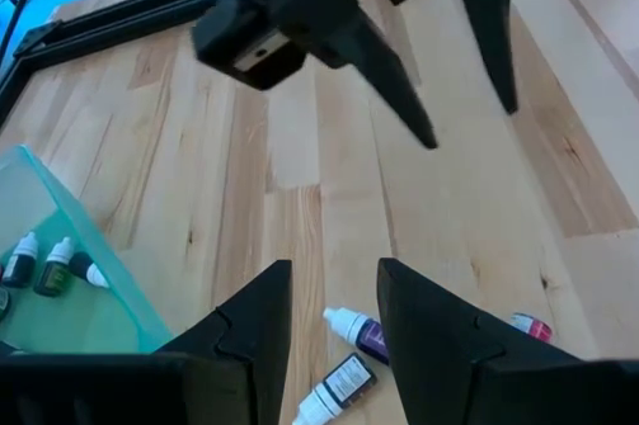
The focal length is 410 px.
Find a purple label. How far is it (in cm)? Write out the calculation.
Location: (357, 333)
Opposite edges: (352, 344), (368, 317)
Size in pixels = √((368 − 352)² + (344 − 317)²) = 31 px
Physical size ≈ 1.7 cm
Depth = focal length × physical size / size in pixels = 410 × 1.7 / 31 = 22.5 cm
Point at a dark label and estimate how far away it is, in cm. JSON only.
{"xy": [332, 387], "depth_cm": 20.5}
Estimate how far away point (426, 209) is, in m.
0.27
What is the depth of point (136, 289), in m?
0.28
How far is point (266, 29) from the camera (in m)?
0.19
